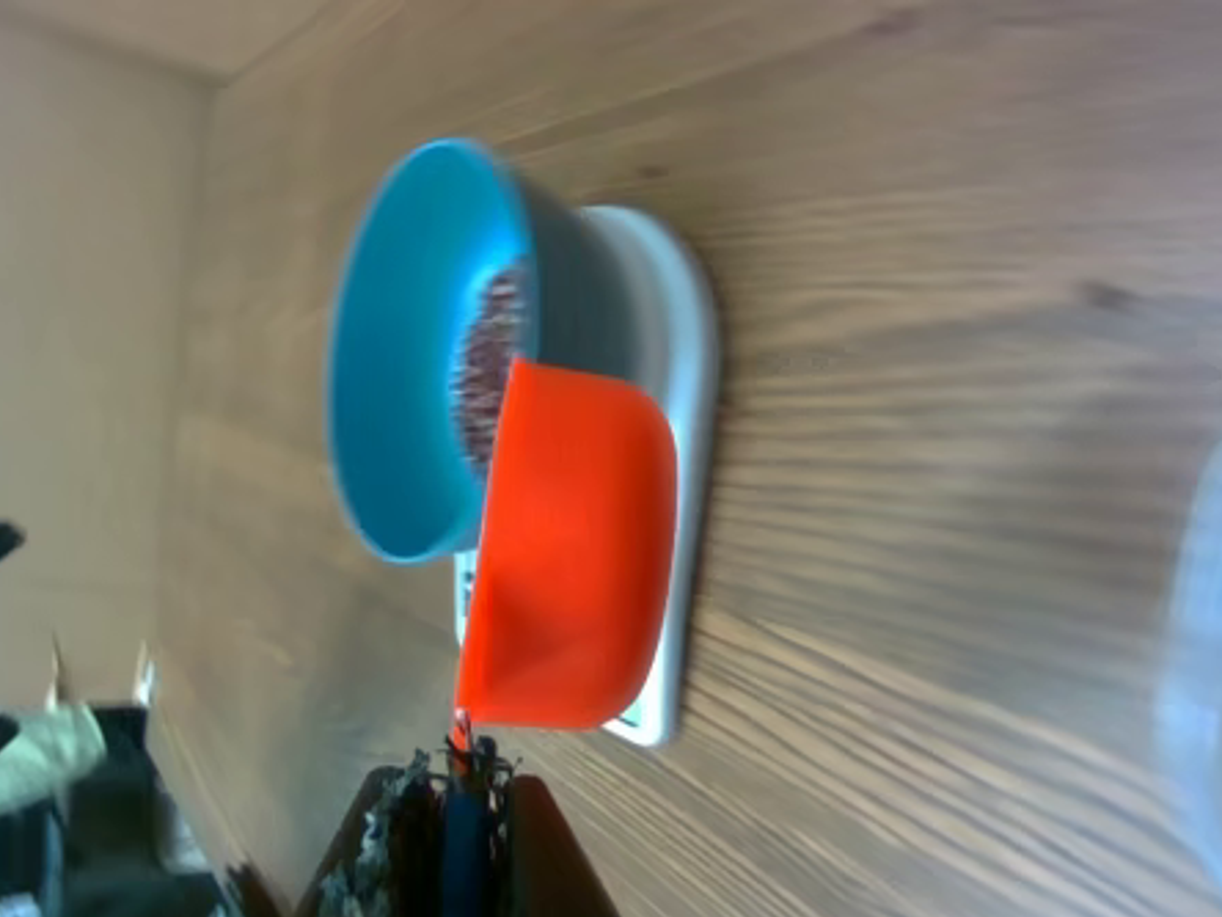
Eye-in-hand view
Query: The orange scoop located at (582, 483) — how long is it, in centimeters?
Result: 5.5 cm.
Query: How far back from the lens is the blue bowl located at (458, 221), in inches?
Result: 15.7 in.
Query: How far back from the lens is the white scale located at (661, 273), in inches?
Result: 13.6 in.
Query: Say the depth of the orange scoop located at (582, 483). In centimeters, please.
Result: 13.4 cm.
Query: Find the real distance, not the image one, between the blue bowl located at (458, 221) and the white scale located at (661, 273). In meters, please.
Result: 0.103 m.
